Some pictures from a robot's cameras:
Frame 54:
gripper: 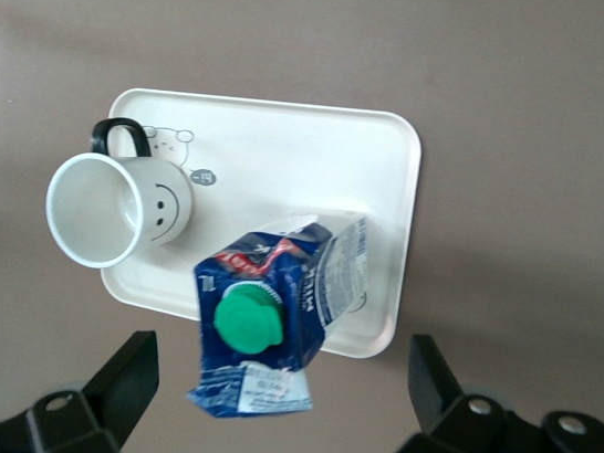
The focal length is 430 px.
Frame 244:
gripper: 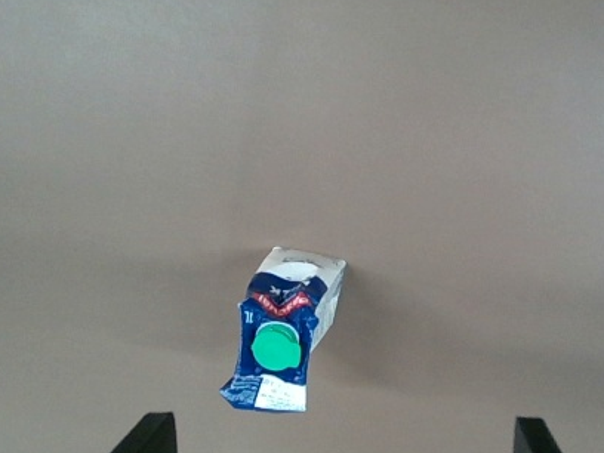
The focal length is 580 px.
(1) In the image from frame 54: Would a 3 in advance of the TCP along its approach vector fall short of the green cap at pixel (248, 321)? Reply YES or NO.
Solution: NO
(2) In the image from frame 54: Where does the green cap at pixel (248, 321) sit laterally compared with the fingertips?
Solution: Left by 0.8 in
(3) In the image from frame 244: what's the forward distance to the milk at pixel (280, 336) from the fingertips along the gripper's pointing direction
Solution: About 9.0 in
